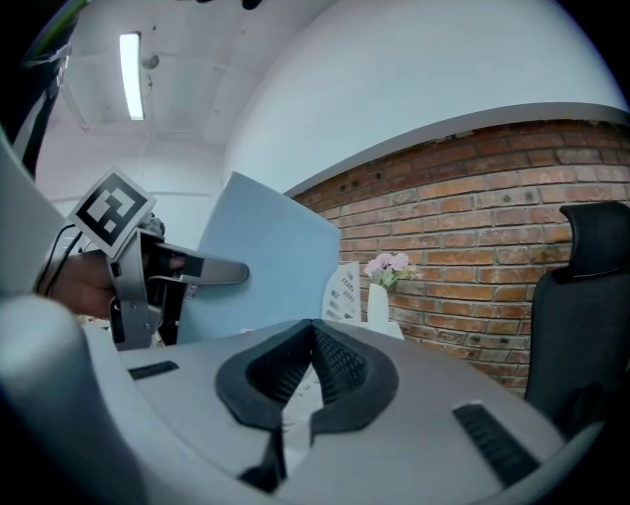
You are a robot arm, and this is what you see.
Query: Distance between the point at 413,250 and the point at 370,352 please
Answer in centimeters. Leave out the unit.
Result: 54.9
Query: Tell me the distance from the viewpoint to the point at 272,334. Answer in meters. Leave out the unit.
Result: 0.084
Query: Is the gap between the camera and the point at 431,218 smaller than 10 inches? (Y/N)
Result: N
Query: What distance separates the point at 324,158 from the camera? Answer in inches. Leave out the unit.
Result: 23.1
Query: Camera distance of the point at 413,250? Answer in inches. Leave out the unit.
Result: 19.5
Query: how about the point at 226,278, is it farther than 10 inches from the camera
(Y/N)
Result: N
